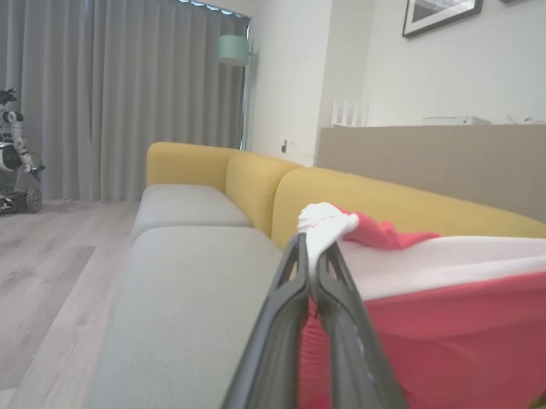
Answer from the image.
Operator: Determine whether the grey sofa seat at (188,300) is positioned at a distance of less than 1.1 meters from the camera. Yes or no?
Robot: yes
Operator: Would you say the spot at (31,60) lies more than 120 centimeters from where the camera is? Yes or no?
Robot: yes
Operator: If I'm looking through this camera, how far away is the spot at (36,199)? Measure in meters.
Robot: 2.647 meters
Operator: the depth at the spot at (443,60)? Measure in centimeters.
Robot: 121.8 centimeters
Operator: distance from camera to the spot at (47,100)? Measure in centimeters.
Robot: 290.8 centimeters
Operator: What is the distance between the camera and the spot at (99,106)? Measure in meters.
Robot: 3.065 meters
